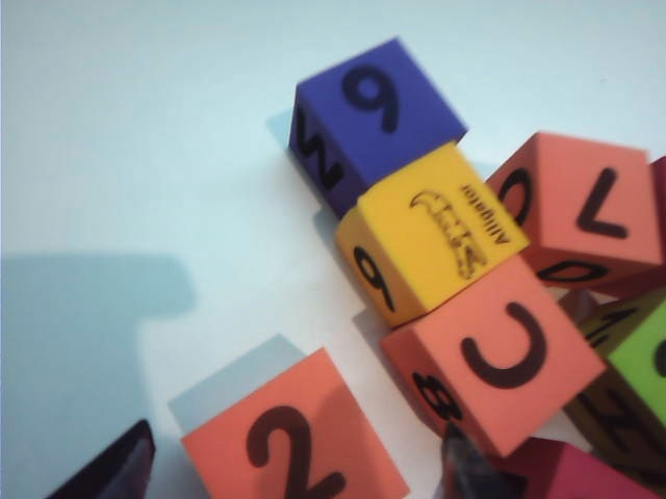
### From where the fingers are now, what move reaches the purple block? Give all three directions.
0.7in right, then 1.4in up, then 4.8in forward

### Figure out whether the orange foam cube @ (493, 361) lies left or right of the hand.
right

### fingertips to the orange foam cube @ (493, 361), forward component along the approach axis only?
2.3in

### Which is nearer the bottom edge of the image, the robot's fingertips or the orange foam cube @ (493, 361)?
the robot's fingertips

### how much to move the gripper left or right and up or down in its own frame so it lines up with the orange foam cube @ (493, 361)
2.4in right, then 1.2in down

